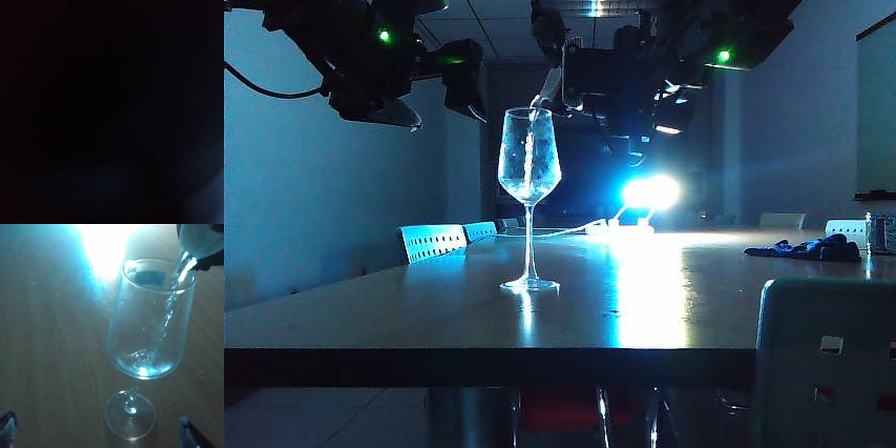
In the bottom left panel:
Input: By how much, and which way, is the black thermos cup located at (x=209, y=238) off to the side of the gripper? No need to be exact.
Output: 0.07 m to the right
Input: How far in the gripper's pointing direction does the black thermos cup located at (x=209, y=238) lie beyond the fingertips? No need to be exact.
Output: ~0.10 m
